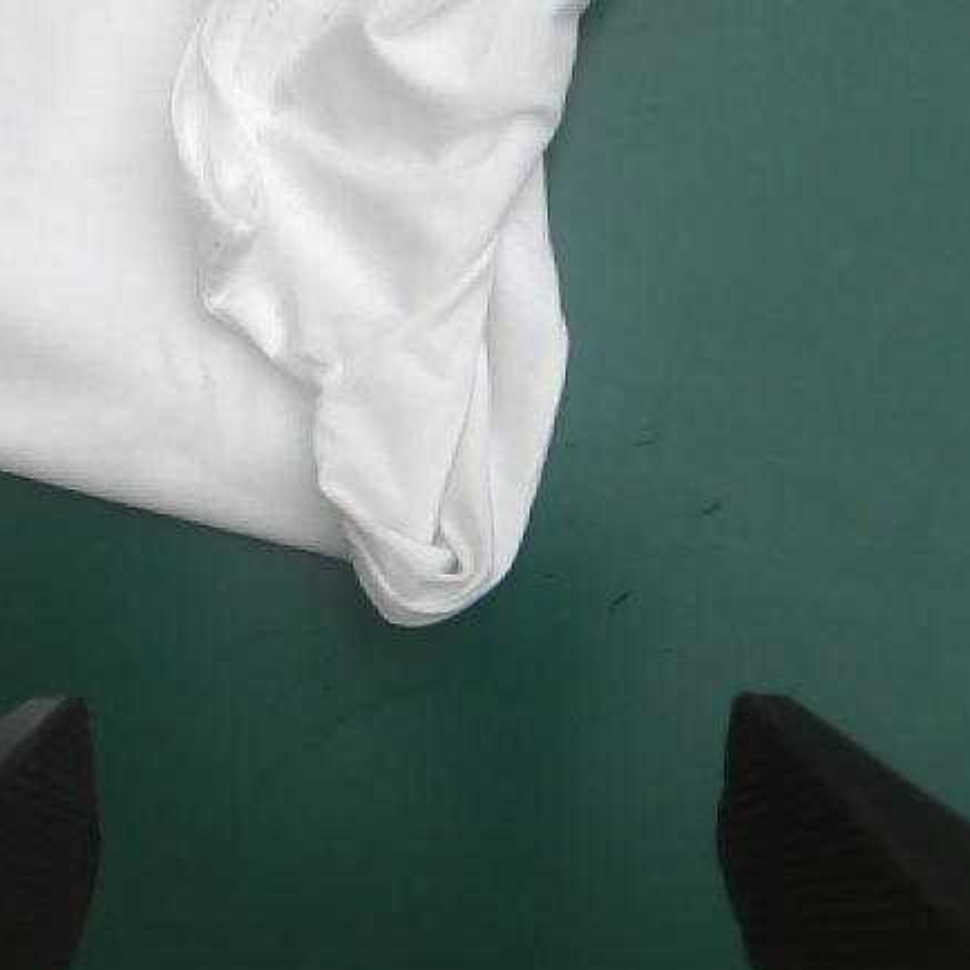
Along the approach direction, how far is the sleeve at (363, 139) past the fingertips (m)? 0.180 metres.
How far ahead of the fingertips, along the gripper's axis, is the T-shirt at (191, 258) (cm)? 18.3 centimetres.
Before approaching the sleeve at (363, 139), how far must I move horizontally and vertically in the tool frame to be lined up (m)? 0.008 metres left, 0.057 metres up.
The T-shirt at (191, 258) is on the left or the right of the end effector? Left.
